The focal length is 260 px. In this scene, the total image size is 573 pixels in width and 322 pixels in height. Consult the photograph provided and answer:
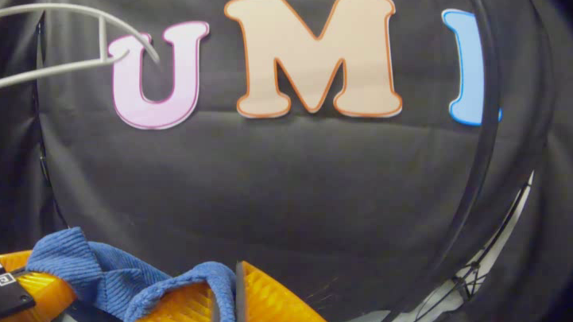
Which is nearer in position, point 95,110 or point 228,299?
point 228,299

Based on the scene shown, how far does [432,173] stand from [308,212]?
1.033 ft

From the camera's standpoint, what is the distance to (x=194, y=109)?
21.33 inches

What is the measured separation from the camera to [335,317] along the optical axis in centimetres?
74.8

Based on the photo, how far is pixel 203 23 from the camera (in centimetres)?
48.0

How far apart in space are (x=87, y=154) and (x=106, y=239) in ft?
1.078

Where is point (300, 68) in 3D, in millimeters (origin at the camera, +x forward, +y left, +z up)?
(492, -36, 213)

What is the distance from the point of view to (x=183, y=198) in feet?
1.962

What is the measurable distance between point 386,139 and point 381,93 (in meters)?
0.109

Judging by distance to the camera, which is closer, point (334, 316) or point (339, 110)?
point (339, 110)

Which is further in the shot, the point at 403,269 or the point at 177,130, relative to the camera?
the point at 403,269

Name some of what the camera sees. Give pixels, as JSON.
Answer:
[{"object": "blue garment", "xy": [97, 274]}, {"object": "white hanger", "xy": [17, 67]}]

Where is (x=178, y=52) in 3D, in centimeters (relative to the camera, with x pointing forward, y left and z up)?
(50.8, 24.1, 29.6)

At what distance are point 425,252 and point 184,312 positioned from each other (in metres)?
0.718

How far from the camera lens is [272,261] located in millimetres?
649

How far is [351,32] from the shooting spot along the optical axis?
44.6cm

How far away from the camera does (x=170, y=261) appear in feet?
2.150

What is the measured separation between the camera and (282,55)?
1.594 ft
